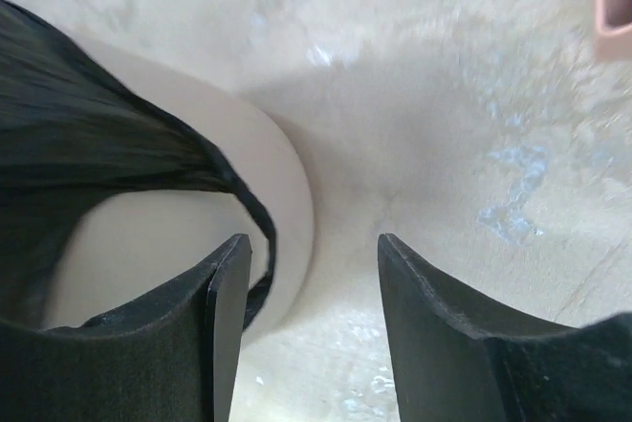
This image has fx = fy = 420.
<question>What is the lateral distance, with direction, from the gripper tips to the bag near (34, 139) (mm)?</question>
<answer>85 millimeters to the left, approximately.</answer>
<question>If we only count the gripper's forward direction, how far is the bag from the fingertips (mm)?</question>
<answer>About 12 millimeters, forward only.</answer>
